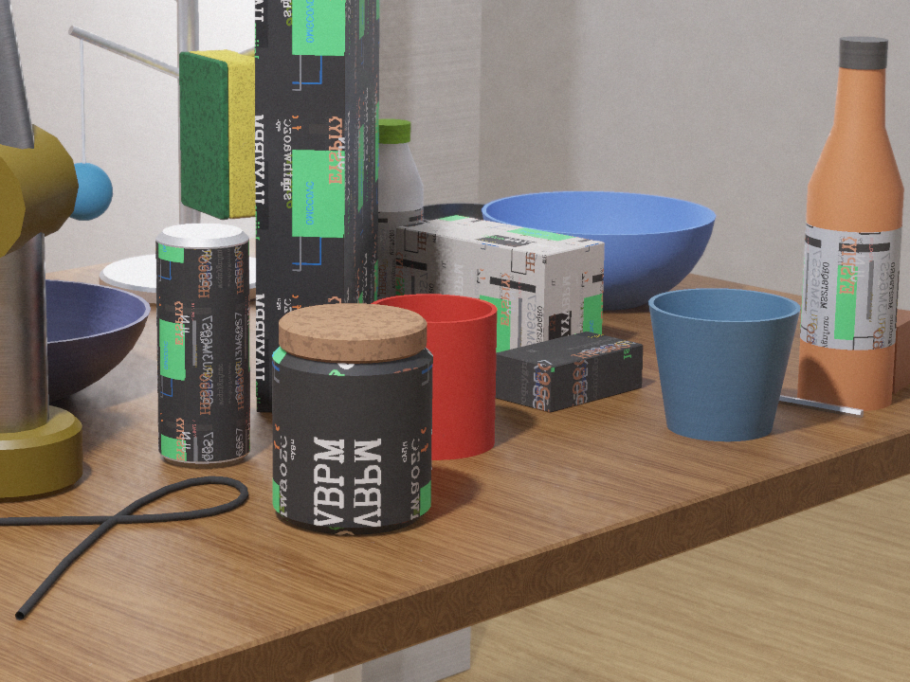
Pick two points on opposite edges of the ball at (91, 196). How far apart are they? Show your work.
Real size ≈ 4.0 cm
Edges: (89, 220), (94, 165)
Size in pixels = √((94 − 89)² + (220 − 165)²) = 55 px
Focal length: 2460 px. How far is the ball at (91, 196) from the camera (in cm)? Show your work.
Depth = focal length × real size / size in pixels = 2460 × 4.0 / 55 = 178.9 cm
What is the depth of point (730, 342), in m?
1.454
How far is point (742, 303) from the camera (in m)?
1.532
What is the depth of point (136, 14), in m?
2.812
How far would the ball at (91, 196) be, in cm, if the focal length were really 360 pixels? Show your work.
Depth = focal length × real size / size in pixels = 360 × 4.0 / 55 = 26.2 cm
